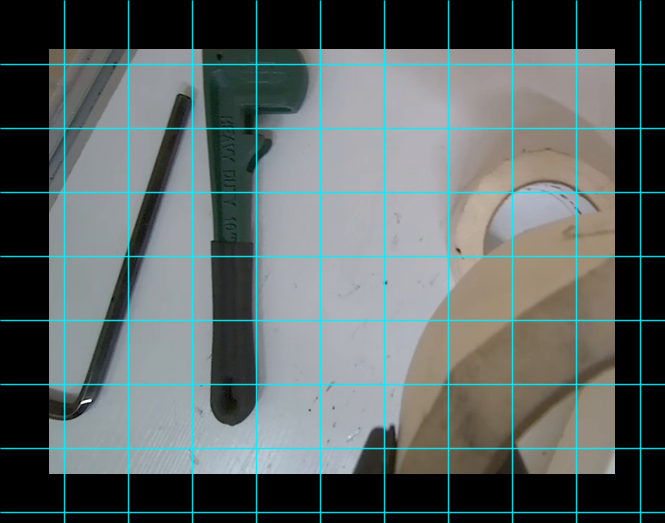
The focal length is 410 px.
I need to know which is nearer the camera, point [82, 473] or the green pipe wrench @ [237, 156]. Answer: green pipe wrench @ [237, 156]
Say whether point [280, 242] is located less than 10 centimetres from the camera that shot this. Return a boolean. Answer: False
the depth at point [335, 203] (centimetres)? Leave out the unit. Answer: 27.7
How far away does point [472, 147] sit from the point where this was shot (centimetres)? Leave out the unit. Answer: 25.8
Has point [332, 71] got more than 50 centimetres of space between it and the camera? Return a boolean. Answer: False
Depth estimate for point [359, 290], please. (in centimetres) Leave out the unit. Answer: 28.0
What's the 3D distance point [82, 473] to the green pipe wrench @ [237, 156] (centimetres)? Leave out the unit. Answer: 21.0
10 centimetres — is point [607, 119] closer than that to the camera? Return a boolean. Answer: False
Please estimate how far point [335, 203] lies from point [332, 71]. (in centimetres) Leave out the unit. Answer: 8.2
